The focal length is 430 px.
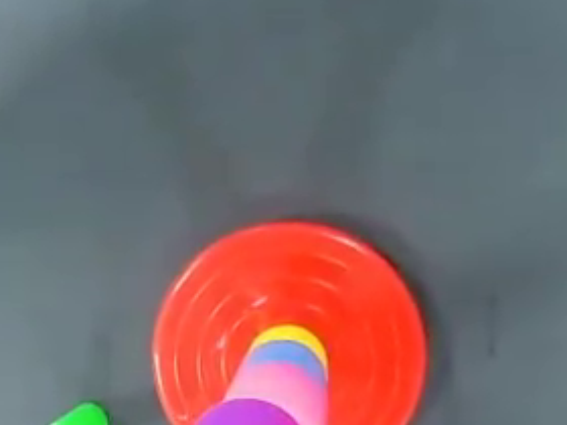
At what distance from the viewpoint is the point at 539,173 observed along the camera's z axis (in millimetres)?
264

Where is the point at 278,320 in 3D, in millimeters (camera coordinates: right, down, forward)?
(-3, 62, 242)

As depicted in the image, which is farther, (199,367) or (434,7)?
(434,7)

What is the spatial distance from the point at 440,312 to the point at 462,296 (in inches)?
0.73

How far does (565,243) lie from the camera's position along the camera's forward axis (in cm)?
25.4

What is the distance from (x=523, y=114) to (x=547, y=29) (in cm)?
9.3

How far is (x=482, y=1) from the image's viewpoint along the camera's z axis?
0.943ft

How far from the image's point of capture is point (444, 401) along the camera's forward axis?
24.6cm

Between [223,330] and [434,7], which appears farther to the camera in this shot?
[434,7]

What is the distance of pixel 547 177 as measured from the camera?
0.263 meters

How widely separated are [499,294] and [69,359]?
0.304m

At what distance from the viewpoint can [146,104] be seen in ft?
0.968

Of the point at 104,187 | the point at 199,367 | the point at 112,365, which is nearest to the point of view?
the point at 199,367

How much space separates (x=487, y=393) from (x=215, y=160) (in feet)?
0.785

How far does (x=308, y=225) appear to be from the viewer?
25.3cm

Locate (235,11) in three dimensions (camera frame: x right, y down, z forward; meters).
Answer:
(-0.033, -0.156, 0.301)

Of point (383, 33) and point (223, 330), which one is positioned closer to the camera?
point (223, 330)

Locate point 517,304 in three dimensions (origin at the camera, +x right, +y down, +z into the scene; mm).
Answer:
(157, 55, 252)

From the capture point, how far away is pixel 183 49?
300 mm

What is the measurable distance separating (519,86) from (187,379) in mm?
307

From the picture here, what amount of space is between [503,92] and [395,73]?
80mm

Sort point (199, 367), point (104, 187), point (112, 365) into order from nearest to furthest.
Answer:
point (199, 367) → point (112, 365) → point (104, 187)

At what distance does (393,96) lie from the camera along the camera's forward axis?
28.0cm
